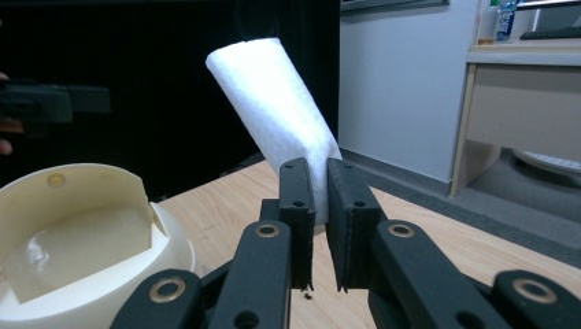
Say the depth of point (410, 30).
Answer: approx. 140.0 cm
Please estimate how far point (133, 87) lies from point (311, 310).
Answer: approx. 117.2 cm
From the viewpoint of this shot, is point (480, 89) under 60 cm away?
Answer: no
